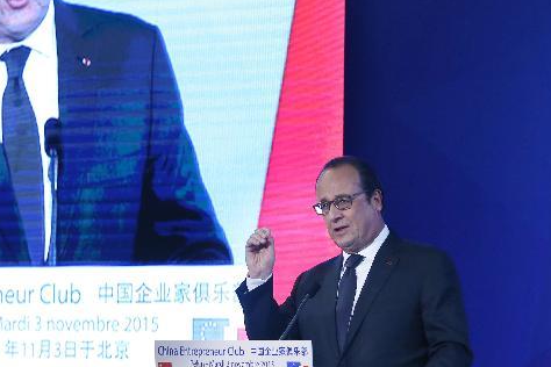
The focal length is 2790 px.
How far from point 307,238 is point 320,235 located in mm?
60

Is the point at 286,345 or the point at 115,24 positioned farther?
the point at 115,24

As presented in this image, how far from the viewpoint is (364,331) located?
7.67 metres

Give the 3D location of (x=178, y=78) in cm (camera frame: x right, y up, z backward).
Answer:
(-40, 43, -1137)

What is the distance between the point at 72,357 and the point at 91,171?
0.81 meters

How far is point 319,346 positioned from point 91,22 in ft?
13.6

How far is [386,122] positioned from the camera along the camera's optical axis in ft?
36.9

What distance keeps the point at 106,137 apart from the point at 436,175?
144 centimetres

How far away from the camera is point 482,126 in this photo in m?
10.9

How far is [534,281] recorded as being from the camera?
10683 millimetres

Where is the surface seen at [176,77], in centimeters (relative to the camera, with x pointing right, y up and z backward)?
(-41, 43, -1137)

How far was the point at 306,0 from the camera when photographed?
36.0 feet

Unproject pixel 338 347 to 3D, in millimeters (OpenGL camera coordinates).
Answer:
(175, -455, -7725)

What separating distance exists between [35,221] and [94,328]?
2.13ft

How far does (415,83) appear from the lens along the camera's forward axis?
36.7ft

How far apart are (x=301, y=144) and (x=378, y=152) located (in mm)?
492

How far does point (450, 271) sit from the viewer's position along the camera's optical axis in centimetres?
772

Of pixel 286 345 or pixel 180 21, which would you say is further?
pixel 180 21

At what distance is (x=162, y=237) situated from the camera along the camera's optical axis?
11313mm

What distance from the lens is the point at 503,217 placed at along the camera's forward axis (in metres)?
10.8
